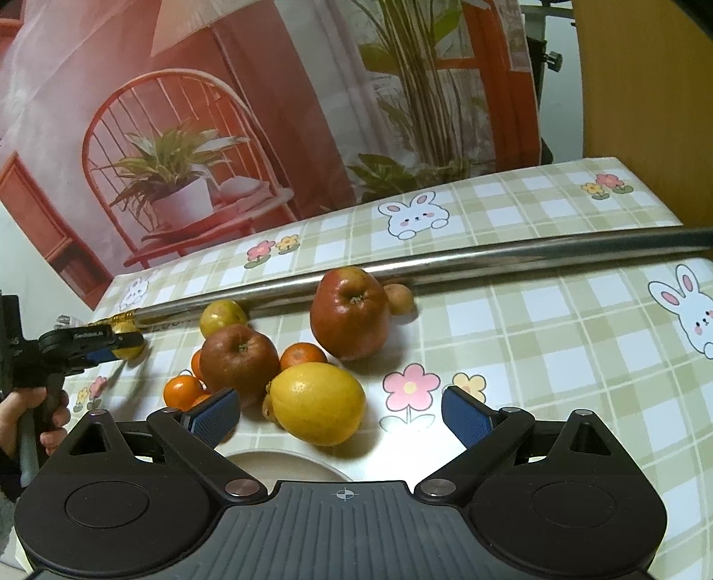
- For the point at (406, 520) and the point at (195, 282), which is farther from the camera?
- the point at (195, 282)
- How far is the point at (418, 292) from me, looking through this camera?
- about 30.2 cm
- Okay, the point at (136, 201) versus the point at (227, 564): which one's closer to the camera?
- the point at (227, 564)
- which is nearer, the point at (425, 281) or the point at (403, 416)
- the point at (403, 416)
